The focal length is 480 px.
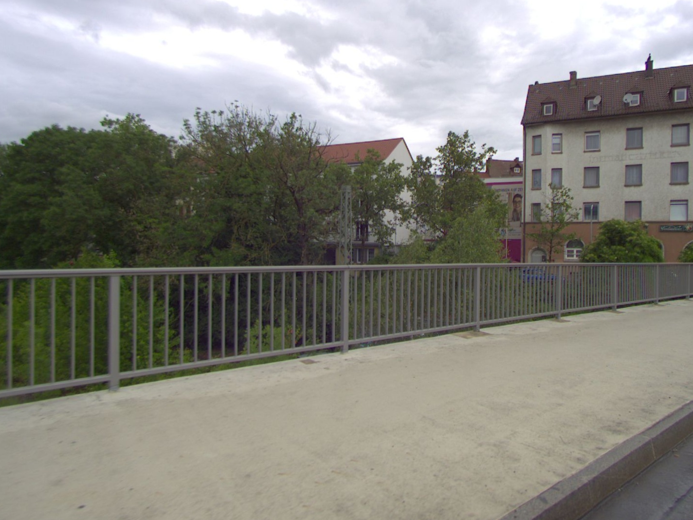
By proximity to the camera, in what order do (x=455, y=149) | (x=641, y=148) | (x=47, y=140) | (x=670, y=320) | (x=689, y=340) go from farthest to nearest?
(x=47, y=140) → (x=641, y=148) → (x=455, y=149) → (x=670, y=320) → (x=689, y=340)

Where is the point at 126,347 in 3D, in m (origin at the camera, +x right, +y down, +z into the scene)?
(-12.73, 4.87, 28.66)

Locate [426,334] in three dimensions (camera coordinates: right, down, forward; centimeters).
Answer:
(245, 219, 1481)

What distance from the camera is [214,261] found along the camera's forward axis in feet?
108

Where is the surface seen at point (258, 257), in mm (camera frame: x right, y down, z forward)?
(-5986, -158, 33160)

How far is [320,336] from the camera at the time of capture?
32.2 m

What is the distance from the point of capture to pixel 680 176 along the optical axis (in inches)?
1583

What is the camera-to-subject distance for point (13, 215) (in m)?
44.0

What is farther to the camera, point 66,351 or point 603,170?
point 603,170

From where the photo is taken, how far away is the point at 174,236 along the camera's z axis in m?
32.2

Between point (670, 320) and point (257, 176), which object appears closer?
point (670, 320)

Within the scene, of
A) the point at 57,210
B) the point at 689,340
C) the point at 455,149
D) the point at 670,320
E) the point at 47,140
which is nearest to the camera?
the point at 689,340

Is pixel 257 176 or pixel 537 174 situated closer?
pixel 257 176

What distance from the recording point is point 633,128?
137 feet

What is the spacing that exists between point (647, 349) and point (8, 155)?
57186mm

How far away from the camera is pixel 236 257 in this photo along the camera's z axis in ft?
111

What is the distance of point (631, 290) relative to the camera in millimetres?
10449

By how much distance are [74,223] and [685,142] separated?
171 feet

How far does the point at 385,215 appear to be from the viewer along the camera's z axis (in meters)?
44.9

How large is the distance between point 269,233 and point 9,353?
18.1 meters

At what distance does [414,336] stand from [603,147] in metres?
33.9

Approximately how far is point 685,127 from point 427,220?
23516mm

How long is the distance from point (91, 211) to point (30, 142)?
1559 cm
